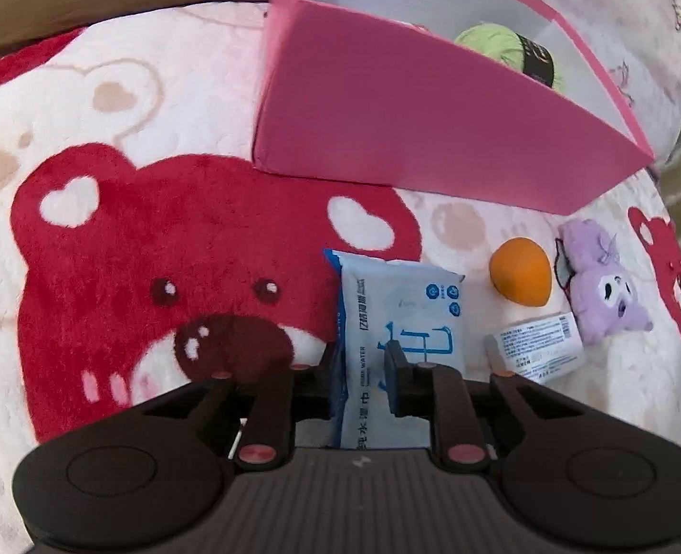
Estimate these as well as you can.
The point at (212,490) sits 5.1 cm from the camera.
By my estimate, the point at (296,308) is 17.2 cm from the camera.
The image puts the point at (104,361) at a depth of 13.1 cm.
